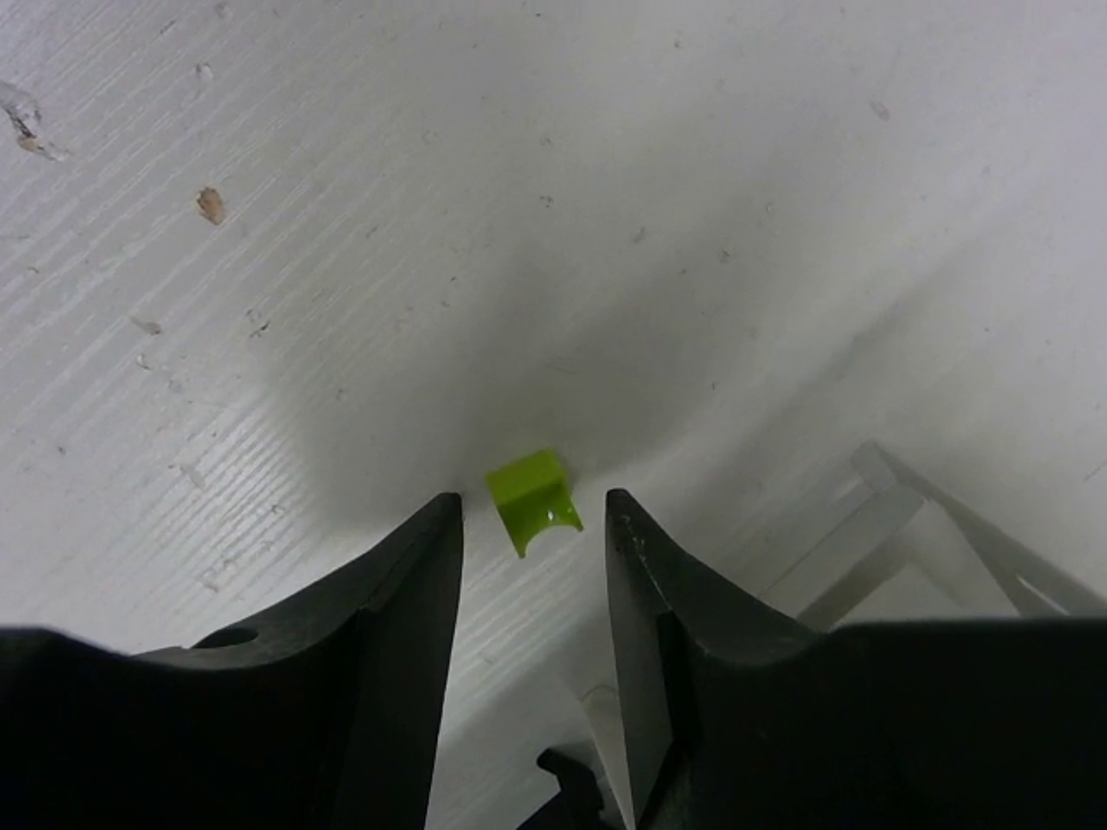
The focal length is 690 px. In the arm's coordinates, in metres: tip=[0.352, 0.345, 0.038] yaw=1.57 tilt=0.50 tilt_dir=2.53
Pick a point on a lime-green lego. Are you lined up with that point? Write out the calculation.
Lime-green lego: at (528, 488)
Spot straight below the gripper: (531, 505)
Error right in the picture ≈ 0.000 m
Error up in the picture ≈ 0.004 m
Picture right, in the arm's axes = (cos(yaw), sin(yaw)) = (cos(1.57), sin(1.57)) = (0.001, 1.000)
Picture up, in the arm's axes = (-sin(yaw), cos(yaw)) = (-1.000, 0.001)
Move = error right × picture right + error up × picture up = 0.000 × (0.001, 1.000) + 0.004 × (-1.000, 0.001) = (-0.004, 0.000) m
Goal = tip + move = (0.352, 0.345) + (-0.004, 0.000) = (0.348, 0.345) m
Distance to move = √((-0.004)² + 0.000²) = 0.004 m
Lined up (within 0.02 m)? 0.004 < 0.02, so yes
